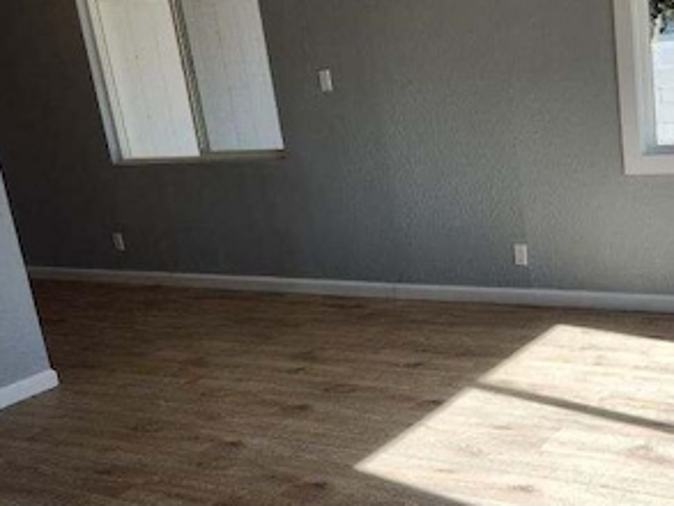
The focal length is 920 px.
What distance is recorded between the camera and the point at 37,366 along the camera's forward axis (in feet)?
15.7

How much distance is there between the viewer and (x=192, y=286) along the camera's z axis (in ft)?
21.6

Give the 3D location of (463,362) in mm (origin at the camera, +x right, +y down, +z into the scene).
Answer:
(581, 501, 4146)

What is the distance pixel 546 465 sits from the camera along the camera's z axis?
9.82 feet

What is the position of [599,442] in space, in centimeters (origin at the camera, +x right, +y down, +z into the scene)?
(91, 66, 308)

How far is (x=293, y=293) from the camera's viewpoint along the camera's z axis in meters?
5.98

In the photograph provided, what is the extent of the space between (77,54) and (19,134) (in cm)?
101

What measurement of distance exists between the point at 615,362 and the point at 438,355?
0.87 m

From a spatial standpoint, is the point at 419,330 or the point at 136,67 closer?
the point at 419,330

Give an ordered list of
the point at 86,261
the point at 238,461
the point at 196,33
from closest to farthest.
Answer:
the point at 238,461 → the point at 196,33 → the point at 86,261

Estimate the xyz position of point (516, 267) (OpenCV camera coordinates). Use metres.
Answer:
(0.97, 0.08, 4.89)

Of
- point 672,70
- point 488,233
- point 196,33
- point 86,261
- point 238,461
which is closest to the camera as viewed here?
point 238,461

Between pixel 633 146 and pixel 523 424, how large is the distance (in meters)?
1.64

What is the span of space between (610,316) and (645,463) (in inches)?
65.0

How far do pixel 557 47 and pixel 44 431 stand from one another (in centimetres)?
294

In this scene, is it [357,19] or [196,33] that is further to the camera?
[196,33]

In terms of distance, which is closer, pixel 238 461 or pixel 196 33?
pixel 238 461

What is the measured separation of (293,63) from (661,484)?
359cm

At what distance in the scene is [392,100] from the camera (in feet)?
16.9

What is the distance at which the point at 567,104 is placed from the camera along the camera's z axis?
14.6 feet

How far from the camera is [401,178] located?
17.2 ft

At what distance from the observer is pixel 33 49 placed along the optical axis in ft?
22.7

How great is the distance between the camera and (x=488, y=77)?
4.71 metres
